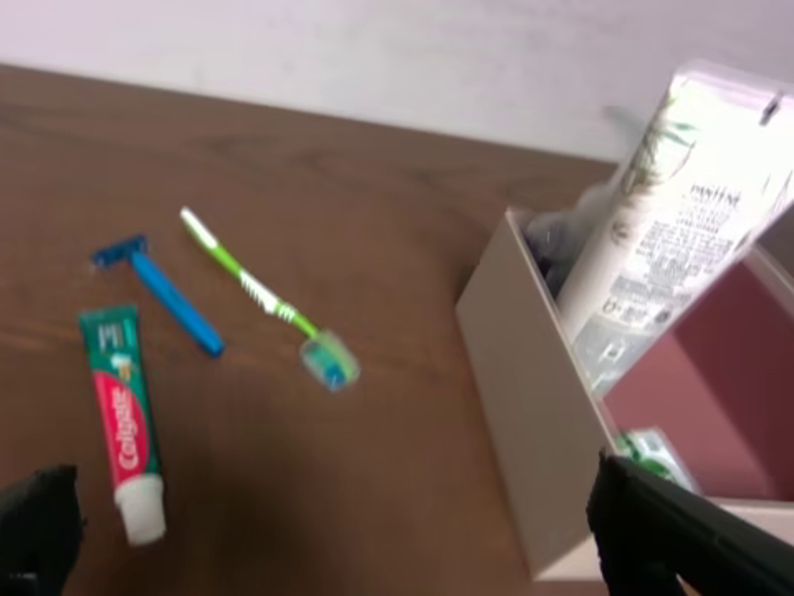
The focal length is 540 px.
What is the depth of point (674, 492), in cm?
8.0
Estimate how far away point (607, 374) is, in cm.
29.0
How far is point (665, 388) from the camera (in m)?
0.383
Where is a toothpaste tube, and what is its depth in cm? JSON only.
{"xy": [110, 325], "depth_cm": 31.6}
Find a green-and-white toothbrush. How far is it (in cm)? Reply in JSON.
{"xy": [330, 361], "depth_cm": 32.6}
